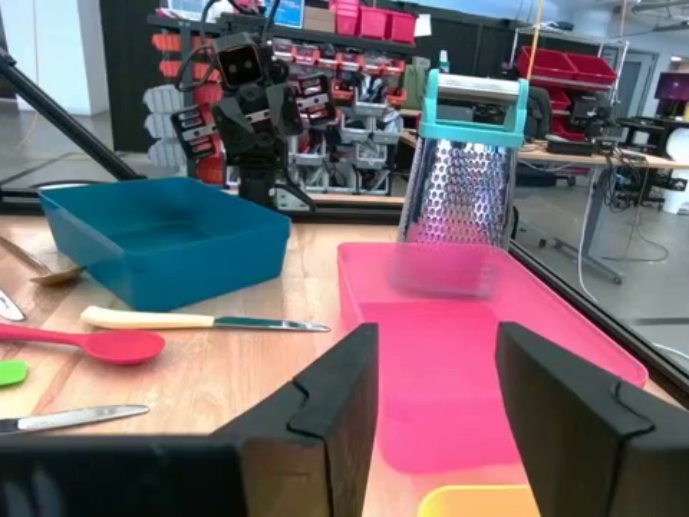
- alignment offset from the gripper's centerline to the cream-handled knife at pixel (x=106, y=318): left by 259 millimeters, then down by 133 millimeters
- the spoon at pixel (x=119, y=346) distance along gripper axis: 221 millimeters
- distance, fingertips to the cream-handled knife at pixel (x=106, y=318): 390 millimeters
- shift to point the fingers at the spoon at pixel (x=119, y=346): left by 228 millimeters, then down by 139 millimeters
